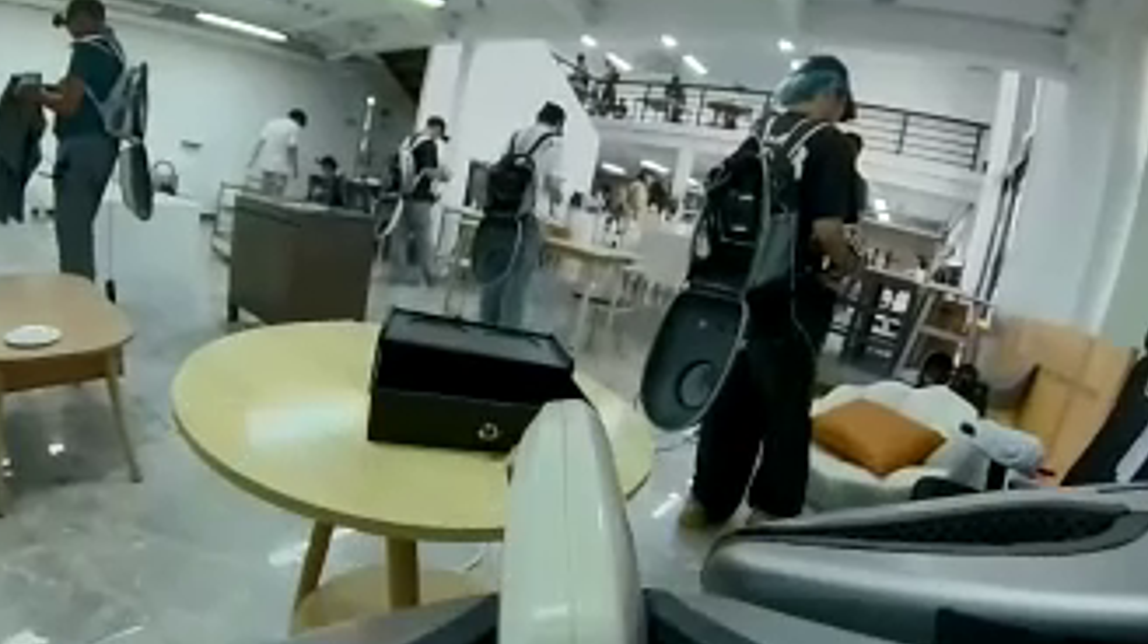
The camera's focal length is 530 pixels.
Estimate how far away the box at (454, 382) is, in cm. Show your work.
Actual span ≈ 28.1 cm
Edge pixels: (371, 374), (584, 395)
Span in pixels = √((584 - 371)² + (395 - 374)²) = 214 px
Depth = focal length · actual span / span in pixels = 530 · 28.1 / 214 = 69.6 cm
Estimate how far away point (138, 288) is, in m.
2.903
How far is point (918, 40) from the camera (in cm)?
330.0
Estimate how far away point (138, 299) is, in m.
2.919
